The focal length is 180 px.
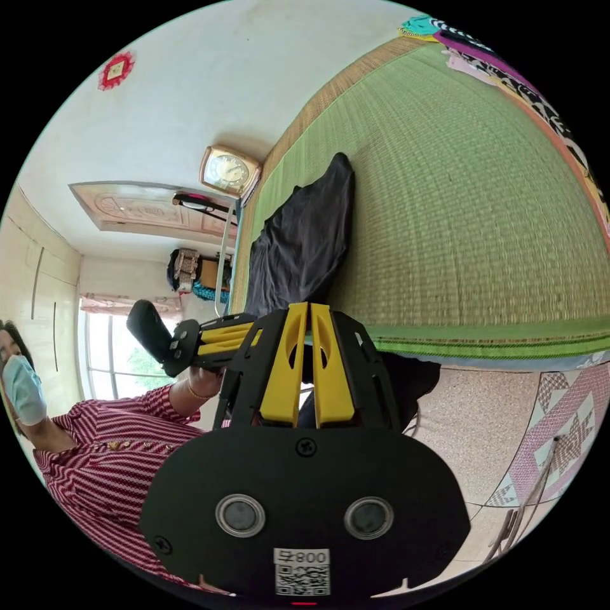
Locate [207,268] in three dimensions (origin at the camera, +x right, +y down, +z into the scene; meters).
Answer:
(-1.639, -0.681, 2.596)

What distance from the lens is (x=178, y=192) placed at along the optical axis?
1131mm

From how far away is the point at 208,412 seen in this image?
118.01 inches

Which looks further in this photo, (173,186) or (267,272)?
(173,186)

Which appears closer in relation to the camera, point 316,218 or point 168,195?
point 316,218

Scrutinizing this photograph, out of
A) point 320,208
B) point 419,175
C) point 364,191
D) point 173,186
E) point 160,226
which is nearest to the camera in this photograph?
point 419,175

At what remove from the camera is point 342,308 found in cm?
31.5

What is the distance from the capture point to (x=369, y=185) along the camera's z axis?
28.6 cm

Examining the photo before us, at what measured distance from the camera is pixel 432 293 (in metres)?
0.187

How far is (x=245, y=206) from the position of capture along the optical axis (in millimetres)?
1224

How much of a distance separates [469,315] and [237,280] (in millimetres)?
1163

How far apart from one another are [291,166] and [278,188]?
0.117 meters

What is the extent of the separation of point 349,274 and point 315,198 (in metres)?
0.251

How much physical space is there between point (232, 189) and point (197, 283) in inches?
72.51

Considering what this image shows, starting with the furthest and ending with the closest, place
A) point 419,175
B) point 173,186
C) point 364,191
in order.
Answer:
1. point 173,186
2. point 364,191
3. point 419,175

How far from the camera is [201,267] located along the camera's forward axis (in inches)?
98.99

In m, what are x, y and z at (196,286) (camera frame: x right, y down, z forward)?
(-1.792, -0.387, 2.517)

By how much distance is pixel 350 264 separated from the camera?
31.2 cm

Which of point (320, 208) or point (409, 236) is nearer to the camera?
point (409, 236)

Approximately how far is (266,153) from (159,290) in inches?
125.49

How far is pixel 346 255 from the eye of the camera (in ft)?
1.054

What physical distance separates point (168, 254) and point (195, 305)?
109.6 cm

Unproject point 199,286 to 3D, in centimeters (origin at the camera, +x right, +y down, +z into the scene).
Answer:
(-176.2, -38.1, 256.7)
